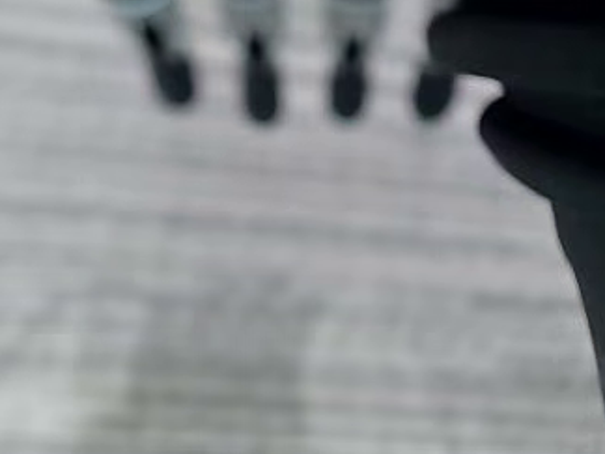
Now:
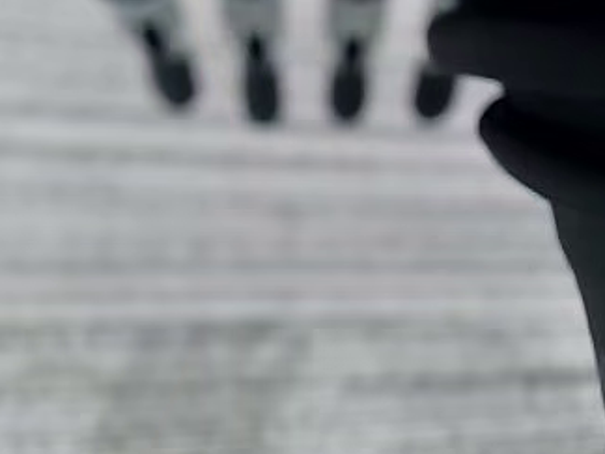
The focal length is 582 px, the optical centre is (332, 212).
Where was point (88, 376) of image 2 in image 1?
[255, 263]
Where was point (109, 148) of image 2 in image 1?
hidden
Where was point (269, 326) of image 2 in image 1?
[407, 239]
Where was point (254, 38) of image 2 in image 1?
on the gripper
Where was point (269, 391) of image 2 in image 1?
[407, 294]
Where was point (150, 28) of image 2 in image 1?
on the gripper
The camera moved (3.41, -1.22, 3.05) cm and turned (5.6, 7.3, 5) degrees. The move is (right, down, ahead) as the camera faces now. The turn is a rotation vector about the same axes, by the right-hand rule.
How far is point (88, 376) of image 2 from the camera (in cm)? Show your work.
Same point in image 1: (255, 263)
Lens distortion: small
Without the rotation = (255, 263) rotated by (-5.6, -7.3, -5) degrees = (184, 333)
Shift in x = 184 - 88 = 96 px
Pixels from centre = 184 - 332 = -148 px
Depth = (focal length * move right - pixels from centre * move ahead) / shift = (582 * 3.41 - (-148) * 3.05) / 96 = (1984.62 - (-451.4)) / 96 = 2436.02 / 96 = 25.4 cm
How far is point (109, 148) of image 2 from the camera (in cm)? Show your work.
Same point in image 1: hidden, so can't triangulate
Depth by eye ~ 33.9 cm
